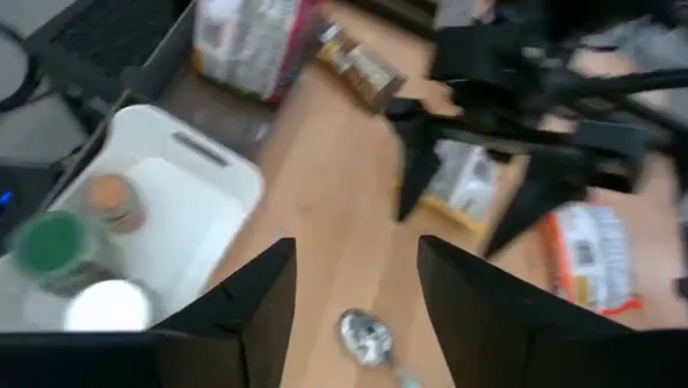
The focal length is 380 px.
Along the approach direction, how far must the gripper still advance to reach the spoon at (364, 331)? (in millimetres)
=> roughly 198 millimetres
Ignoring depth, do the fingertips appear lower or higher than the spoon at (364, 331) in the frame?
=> higher
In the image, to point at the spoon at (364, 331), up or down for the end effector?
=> down
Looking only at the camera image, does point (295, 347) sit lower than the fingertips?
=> yes
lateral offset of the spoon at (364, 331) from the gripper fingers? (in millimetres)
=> right by 33 millimetres
